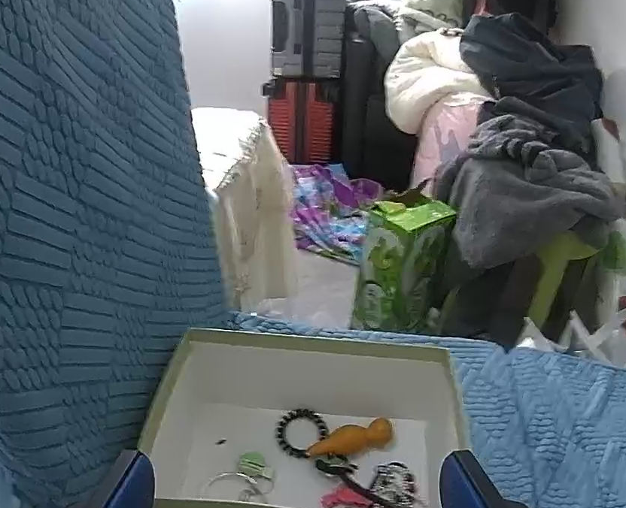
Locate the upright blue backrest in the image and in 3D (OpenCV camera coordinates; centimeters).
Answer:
(5, 204), at (-15.8, -3.3, 20.3)

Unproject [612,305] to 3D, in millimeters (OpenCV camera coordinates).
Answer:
(650, 84, 852)

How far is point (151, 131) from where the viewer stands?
0.37 metres

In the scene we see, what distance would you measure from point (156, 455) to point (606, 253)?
0.98m

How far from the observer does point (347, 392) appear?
1.427 ft

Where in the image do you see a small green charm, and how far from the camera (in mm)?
(253, 464), 403 mm

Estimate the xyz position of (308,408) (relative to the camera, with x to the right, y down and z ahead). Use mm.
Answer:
(-5, 156, 454)

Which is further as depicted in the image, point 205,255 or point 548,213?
point 548,213

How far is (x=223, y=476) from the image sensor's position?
0.39m

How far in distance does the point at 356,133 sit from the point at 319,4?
49.2cm

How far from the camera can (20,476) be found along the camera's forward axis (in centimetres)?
20.7

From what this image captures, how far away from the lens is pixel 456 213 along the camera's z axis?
40.09 inches

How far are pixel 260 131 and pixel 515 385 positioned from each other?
638 mm

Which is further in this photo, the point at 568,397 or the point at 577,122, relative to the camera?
the point at 577,122

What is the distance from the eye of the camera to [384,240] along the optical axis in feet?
3.19

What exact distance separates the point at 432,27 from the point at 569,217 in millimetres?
869

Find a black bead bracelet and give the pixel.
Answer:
(302, 429)

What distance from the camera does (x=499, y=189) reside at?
2.802 ft

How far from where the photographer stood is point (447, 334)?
1111 millimetres

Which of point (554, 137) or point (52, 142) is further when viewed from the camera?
point (554, 137)
